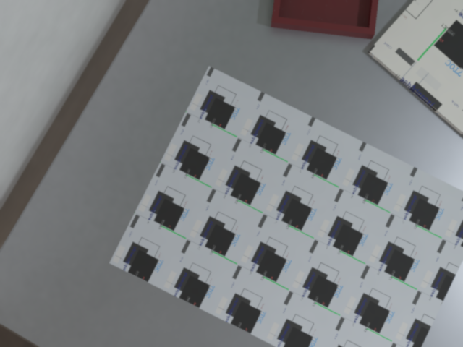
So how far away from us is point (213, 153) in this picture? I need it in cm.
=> Roughly 99.0 centimeters.
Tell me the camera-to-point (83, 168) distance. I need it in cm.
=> Roughly 98.9 centimeters.
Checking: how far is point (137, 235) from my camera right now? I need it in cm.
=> Roughly 98.3 centimeters.
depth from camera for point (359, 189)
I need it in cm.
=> Roughly 98.7 centimeters.
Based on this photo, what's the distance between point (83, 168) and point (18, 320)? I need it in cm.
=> Roughly 15.5 centimeters.
